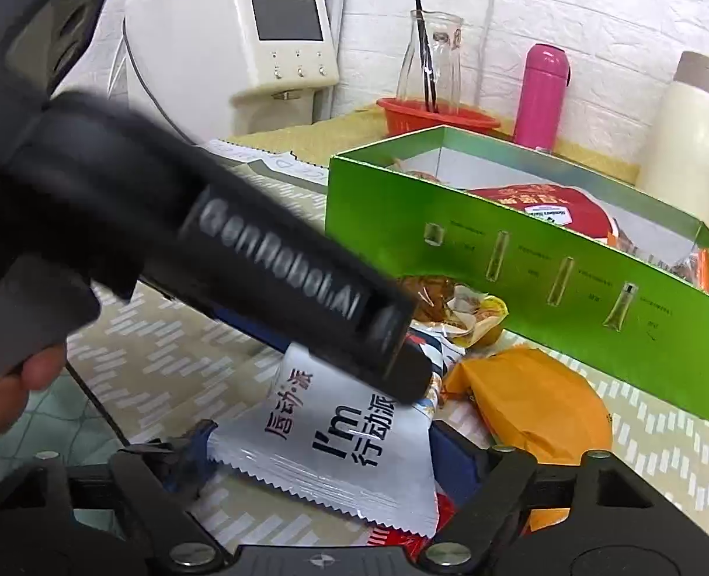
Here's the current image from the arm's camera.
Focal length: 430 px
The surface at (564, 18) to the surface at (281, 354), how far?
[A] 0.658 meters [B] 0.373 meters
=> [A] 0.658 meters
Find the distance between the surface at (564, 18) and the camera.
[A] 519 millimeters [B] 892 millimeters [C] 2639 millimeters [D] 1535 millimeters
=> [A] 519 millimeters
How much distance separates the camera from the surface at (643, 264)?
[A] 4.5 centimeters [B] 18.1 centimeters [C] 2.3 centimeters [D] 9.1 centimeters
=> [B] 18.1 centimeters
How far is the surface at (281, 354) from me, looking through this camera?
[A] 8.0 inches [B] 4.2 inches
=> [A] 8.0 inches
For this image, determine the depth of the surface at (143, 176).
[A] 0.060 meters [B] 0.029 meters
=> [A] 0.060 meters
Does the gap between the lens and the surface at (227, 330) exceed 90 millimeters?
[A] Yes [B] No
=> [A] Yes
